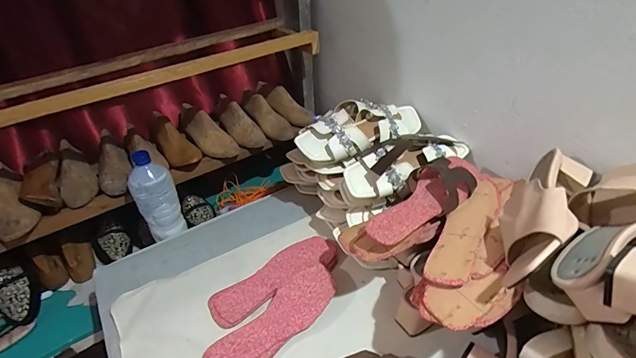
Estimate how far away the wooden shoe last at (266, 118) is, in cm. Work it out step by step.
Edges: (243, 92), (293, 138)
Actual size ≈ 18.3 cm
Size in the image = sqrt((293 - 243)^2 + (138 - 92)^2) = 68 px
Focal length ≈ 360 px
Distance = focal length * actual size / size in the image = 360 * 18.3 / 68 = 96.9 cm
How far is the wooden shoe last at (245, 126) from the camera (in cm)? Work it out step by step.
Edges: (219, 100), (262, 147)
Actual size ≈ 17.0 cm
Size in the image = sqrt((262 - 219)^2 + (147 - 100)^2) = 64 px
Distance = focal length * actual size / size in the image = 360 * 17.0 / 64 = 95.6 cm
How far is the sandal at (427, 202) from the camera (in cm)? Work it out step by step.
Edges: (380, 244), (466, 161)
Actual size ≈ 18.7 cm
Size in the image = sqrt((466 - 380)^2 + (244 - 161)^2) = 120 px
Distance = focal length * actual size / size in the image = 360 * 18.7 / 120 = 56.1 cm
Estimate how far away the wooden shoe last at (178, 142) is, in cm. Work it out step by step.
Edges: (152, 111), (200, 160)
Actual size ≈ 17.1 cm
Size in the image = sqrt((200 - 152)^2 + (160 - 111)^2) = 69 px
Distance = focal length * actual size / size in the image = 360 * 17.1 / 69 = 89.2 cm
